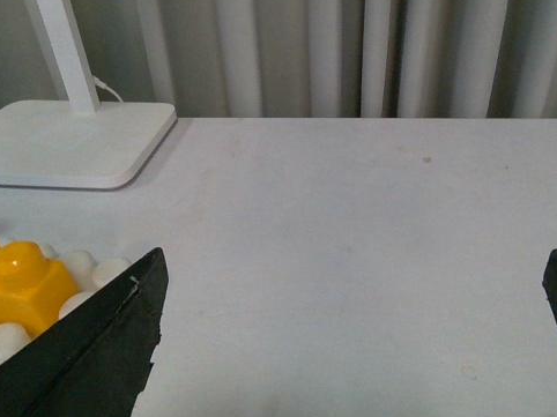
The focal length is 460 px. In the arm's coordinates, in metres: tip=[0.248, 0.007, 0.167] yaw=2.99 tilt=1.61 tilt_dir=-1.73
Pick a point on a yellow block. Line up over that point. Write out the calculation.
Yellow block: pixel (9, 283)
Where the gripper would land: below the picture
Error right in the picture ≈ -0.177 m
Error up in the picture ≈ 0.113 m
Picture right, in the arm's axes = (cos(yaw), sin(yaw)) = (cos(2.99), sin(2.99)) = (-0.989, 0.151)
Picture up, in the arm's axes = (-sin(yaw), cos(yaw)) = (-0.151, -0.989)
Move = error right × picture right + error up × picture up = -0.177 × (-0.989, 0.151) + 0.113 × (-0.151, -0.989) = (0.158, -0.138) m
Target = tip + move = (0.248, 0.007) + (0.158, -0.138) = (0.406, -0.131) m
Distance to move = √(0.158² + (-0.138)²) = 0.210 m
Lined up to begin with (within 0.02 m)? 0.210 ≥ 0.02, so no
